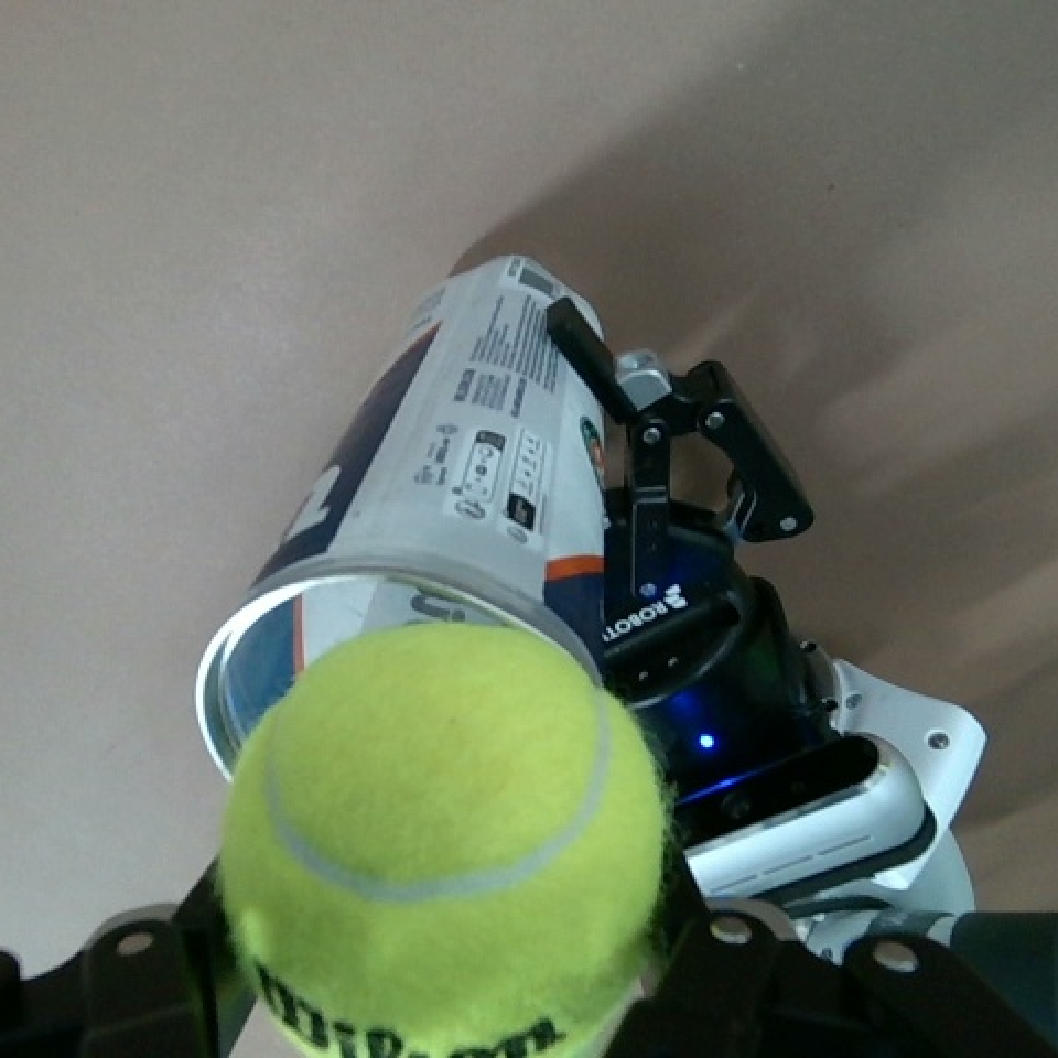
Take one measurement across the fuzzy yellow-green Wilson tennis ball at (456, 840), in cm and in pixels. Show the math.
Real size ≈ 6.3 cm
Endpoints: (223, 840), (664, 840)
Apparent size = 664 - 223 = 441 px
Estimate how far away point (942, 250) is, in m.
0.292
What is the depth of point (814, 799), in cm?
23.2
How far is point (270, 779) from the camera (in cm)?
12.0
